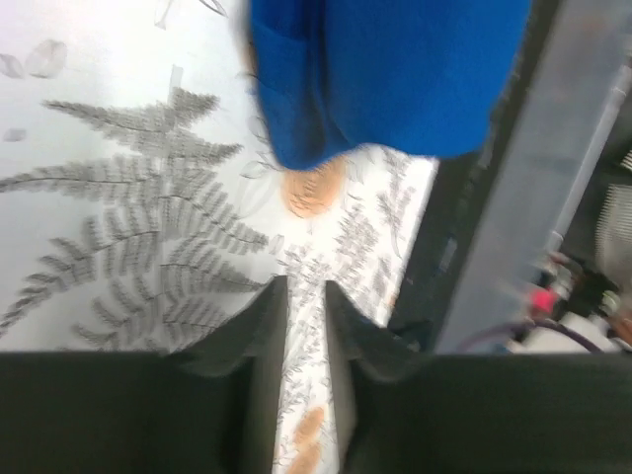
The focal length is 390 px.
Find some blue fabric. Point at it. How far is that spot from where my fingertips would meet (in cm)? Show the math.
Where the fingertips would meet: pixel (304, 287), depth ≈ 14.9 cm
Blue fabric: pixel (407, 76), depth ≈ 11.9 cm
Forward = object depth - fingertip depth = 11.9 - 14.9 = -3.0 cm
Right of the fingertips ≈ 3.2 cm
Down from the fingertips ≈ -6.9 cm
Distance = √(forward² + right² + down²) = √((-3.0)² + 3.2² + (-6.9)²) = 8.2 cm
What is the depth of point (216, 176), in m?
0.140
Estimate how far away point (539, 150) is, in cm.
41.7
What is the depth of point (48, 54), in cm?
9.4
